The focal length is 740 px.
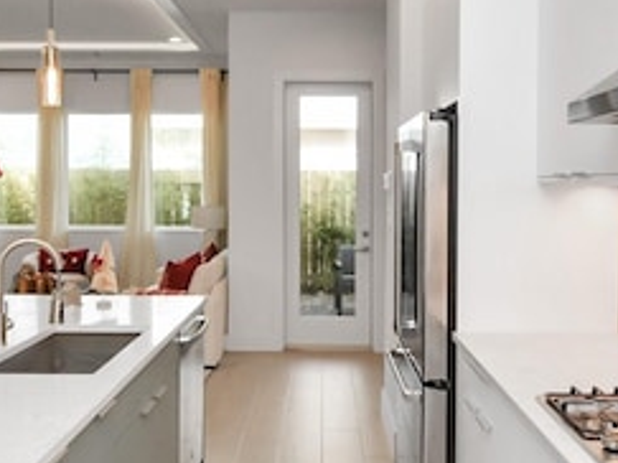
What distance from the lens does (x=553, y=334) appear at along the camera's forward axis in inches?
104

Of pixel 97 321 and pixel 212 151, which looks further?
pixel 212 151

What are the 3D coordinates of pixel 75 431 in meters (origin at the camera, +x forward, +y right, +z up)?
(1.57, -0.49, -0.42)

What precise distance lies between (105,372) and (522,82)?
1.69 m

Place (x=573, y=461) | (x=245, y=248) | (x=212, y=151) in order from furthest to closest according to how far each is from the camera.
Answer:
(x=212, y=151)
(x=245, y=248)
(x=573, y=461)

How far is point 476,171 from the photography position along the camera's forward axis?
259 centimetres

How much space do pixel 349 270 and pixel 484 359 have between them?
397cm

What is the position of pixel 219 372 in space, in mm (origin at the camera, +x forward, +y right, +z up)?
(5495, -656, -1032)

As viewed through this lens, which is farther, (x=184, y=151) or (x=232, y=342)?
(x=184, y=151)

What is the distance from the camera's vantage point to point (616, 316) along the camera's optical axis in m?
2.66

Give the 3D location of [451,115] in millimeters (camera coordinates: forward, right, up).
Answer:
(2696, 522, 428)

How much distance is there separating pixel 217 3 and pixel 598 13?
4417 mm

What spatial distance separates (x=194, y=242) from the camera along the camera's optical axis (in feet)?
27.1

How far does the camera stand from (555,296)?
2.66 metres

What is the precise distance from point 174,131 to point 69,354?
592cm

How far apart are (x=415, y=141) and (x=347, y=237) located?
3328 mm

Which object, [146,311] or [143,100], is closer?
[146,311]

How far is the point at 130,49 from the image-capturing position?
798 centimetres

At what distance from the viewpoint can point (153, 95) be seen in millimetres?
8254

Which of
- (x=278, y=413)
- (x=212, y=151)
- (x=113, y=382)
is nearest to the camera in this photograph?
(x=113, y=382)

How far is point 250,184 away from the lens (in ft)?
20.2

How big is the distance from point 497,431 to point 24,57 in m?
7.63

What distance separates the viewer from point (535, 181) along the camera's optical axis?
8.57 ft
